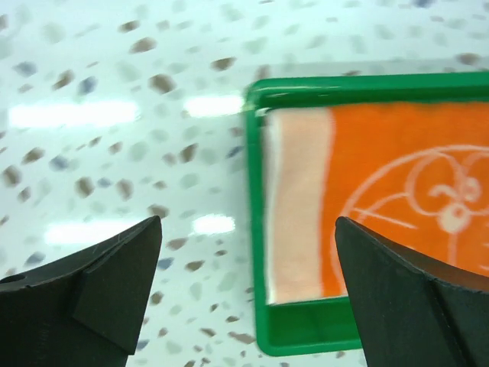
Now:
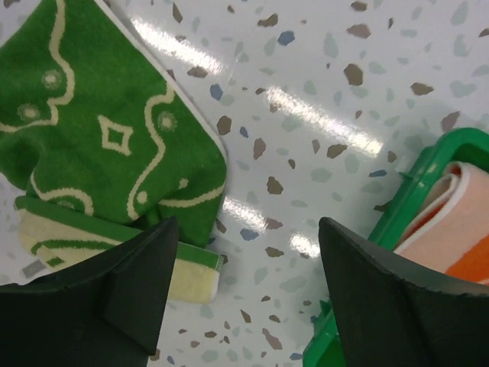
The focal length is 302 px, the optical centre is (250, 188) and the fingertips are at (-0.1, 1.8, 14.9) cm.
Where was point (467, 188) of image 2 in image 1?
[283, 129]
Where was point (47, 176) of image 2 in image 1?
out of view
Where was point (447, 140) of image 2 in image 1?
[250, 96]
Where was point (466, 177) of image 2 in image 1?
[276, 121]
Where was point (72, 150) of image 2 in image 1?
out of view
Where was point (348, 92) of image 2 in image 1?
[167, 100]
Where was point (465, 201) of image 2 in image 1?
[288, 141]
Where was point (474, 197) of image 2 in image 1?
[294, 133]
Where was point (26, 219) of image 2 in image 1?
out of view
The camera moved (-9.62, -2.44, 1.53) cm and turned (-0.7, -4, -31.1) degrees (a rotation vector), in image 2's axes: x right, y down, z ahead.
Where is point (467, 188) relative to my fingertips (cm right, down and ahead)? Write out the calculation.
In image 1: (283, 129)
Lens distortion: small
Without the rotation = (283, 129) rotated by (0.7, 4, 31.1) degrees = (331, 156)
Disparity in x = 331 - 467 = -136 px
Pixels from centre = 331 - 250 = 81 px
Depth = (focal length * move right - pixels from centre * move ahead) / disparity = (302 * (-9.62) - 81 * 1.53) / (-136) = (-2905.24 - 123.93) / (-136) = -3029.17 / (-136) = 22.3 cm
Right of the camera ~ 16.3 cm
Down from the camera ~ 0.0 cm
From the fingertips = (right, down, depth) - fingertips = (16.3, 0.0, 22.3) - (-0.1, 1.8, 14.9) = (16.4, -1.8, 7.4) cm
Between the fingers? no
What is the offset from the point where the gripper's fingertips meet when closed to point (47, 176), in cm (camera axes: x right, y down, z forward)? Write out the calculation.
In image 1: out of view, so can't triangulate
Depth by eye ~ 28.6 cm
Right of the camera ~ -19.5 cm
Down from the camera ~ -1.1 cm
From the fingertips = (right, down, depth) - fingertips = (-19.5, -1.1, 28.6) - (-0.1, 1.8, 14.9) = (-19.4, -2.9, 13.7) cm
Between the fingers? no
